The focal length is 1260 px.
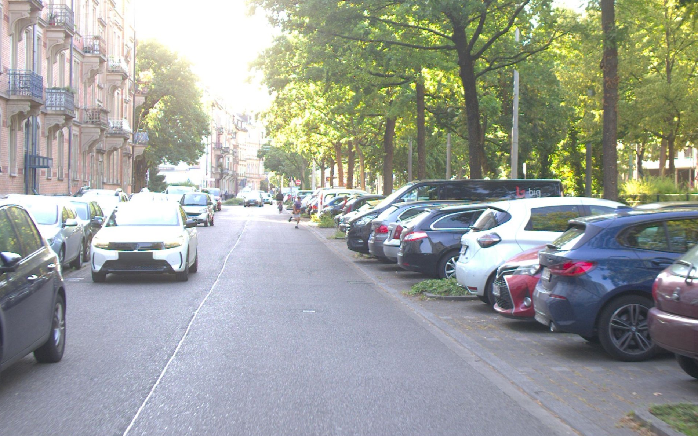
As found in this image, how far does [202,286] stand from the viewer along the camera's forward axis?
2152 cm

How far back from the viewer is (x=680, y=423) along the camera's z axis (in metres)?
8.29

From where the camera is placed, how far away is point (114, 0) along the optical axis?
7289 centimetres

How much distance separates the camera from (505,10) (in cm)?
3276

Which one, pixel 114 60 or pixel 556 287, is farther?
pixel 114 60

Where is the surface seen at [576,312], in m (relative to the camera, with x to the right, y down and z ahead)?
(2.16, 0.89, 11.96)

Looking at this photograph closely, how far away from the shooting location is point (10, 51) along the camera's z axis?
45255 mm

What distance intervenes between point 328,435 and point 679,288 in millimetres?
3485

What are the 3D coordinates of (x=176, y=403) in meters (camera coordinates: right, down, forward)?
(-1.26, 1.35, 9.22)

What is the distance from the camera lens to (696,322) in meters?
9.73

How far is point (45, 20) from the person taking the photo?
48.3 m

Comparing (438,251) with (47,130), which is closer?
(438,251)

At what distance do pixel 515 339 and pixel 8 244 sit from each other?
6.48 metres

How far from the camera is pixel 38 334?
10.0m

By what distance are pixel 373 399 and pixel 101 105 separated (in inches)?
2379

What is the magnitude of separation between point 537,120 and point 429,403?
5717cm

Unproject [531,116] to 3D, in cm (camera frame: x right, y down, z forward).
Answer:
(998, -552, 6864)

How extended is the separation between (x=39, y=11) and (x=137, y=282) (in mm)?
26521

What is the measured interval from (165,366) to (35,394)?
1.81m

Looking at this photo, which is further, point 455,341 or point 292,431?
point 455,341

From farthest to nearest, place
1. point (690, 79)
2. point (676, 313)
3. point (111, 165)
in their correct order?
point (111, 165) → point (690, 79) → point (676, 313)

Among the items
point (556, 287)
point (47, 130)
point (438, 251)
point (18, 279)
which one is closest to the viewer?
point (18, 279)

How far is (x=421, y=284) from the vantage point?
23.1m
